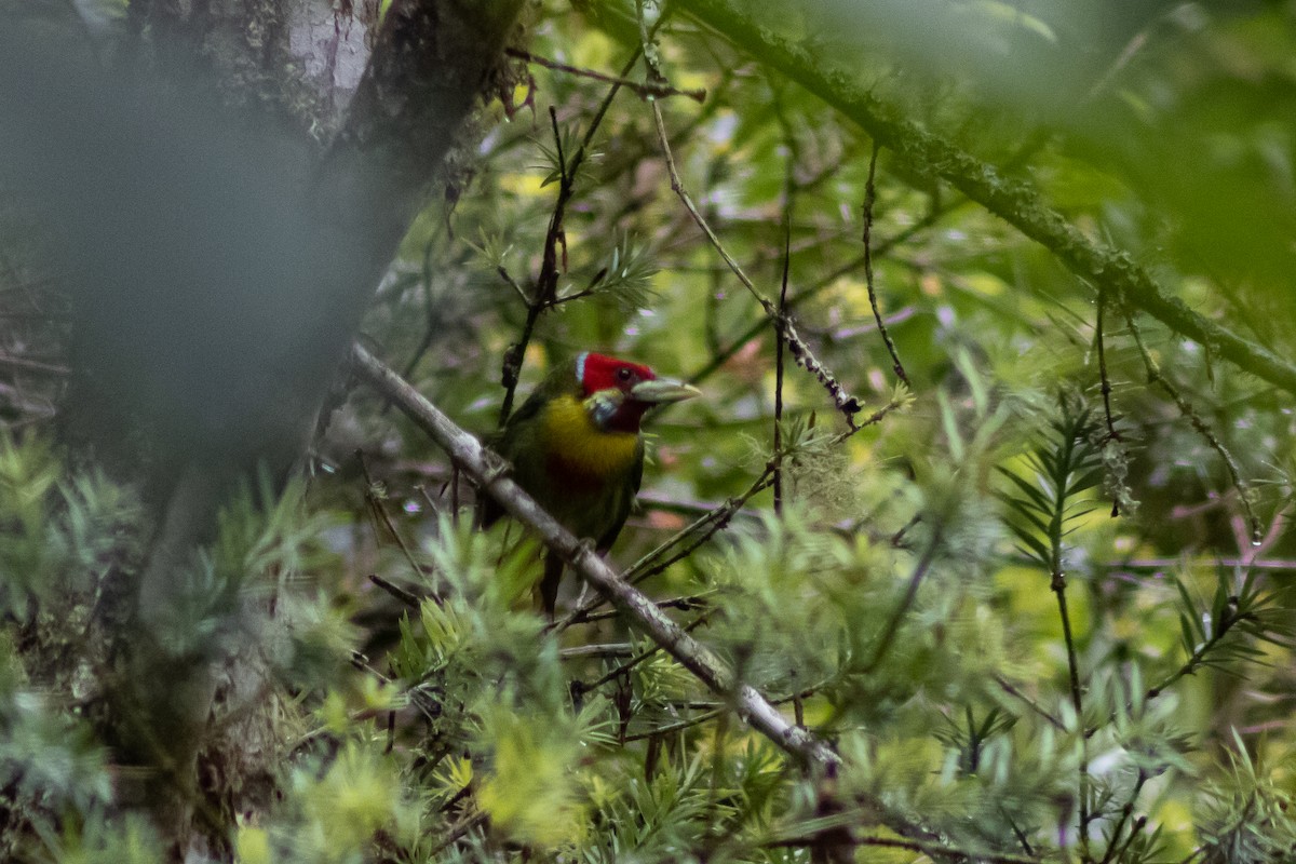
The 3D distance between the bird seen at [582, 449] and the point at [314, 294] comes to 39.4 cm.
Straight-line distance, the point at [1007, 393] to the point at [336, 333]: 23.3 cm.
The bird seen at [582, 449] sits 96.2 cm from the camera.
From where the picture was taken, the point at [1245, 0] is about 39.6 cm away.
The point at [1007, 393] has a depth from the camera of 51.7 cm.
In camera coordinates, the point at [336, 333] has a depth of 59.1 cm.
